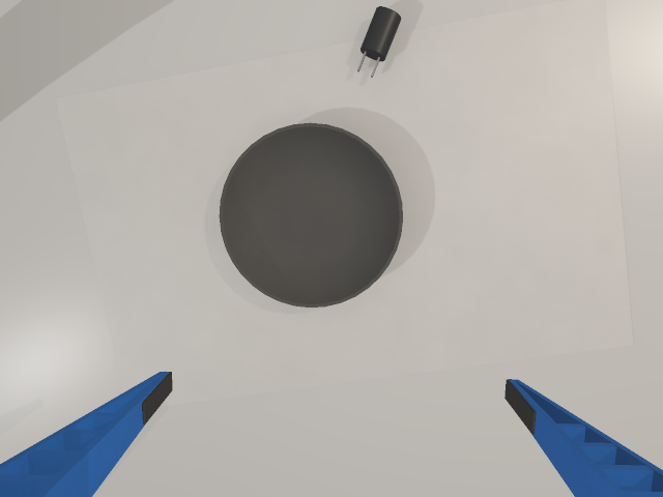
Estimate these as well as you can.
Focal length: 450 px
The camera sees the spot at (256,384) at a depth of 0.442m.
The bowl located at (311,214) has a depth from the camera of 0.412m.
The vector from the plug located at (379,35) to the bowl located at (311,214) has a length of 0.162m.
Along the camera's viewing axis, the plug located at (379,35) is 0.368m out.
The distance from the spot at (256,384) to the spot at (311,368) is 0.058m.
